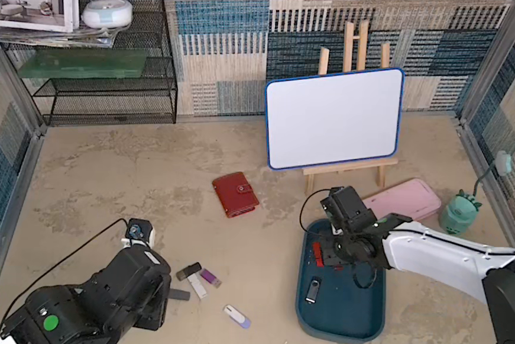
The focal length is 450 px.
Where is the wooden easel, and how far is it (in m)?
(308, 174), 1.037 m
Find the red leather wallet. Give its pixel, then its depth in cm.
(238, 199), 105.8 cm
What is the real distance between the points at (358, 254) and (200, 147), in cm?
57.7
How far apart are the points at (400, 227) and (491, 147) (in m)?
0.664
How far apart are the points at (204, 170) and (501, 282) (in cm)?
74.8
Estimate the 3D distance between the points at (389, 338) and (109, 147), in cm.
79.4
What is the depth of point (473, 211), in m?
0.936
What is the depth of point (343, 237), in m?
0.799
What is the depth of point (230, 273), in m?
0.947
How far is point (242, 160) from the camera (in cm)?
114.4
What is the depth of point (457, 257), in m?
0.551
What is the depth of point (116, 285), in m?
0.507
